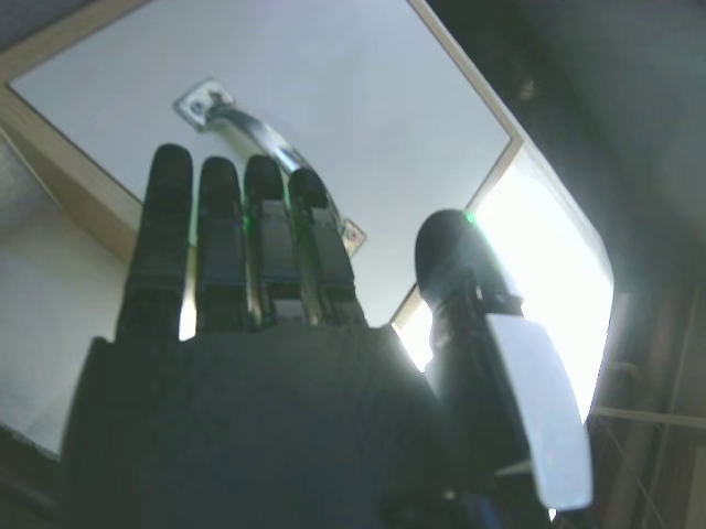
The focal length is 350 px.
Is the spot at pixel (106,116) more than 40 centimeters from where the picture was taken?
nope
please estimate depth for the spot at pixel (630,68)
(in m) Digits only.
0.622
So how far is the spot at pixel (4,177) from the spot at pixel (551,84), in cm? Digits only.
88.4
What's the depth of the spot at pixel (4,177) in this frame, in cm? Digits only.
22.3
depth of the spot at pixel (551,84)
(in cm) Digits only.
71.4
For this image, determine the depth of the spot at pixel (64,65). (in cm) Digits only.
16.6
